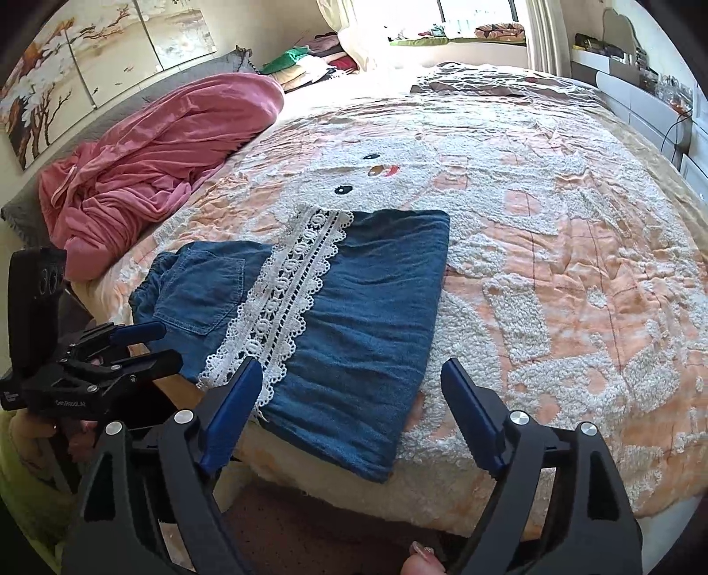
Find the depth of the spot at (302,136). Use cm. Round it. 65
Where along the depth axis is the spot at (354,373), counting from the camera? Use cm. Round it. 17
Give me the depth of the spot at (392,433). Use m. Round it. 0.14
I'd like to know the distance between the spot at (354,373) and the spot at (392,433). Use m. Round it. 0.05
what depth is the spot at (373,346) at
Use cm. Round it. 18
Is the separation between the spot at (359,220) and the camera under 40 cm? yes
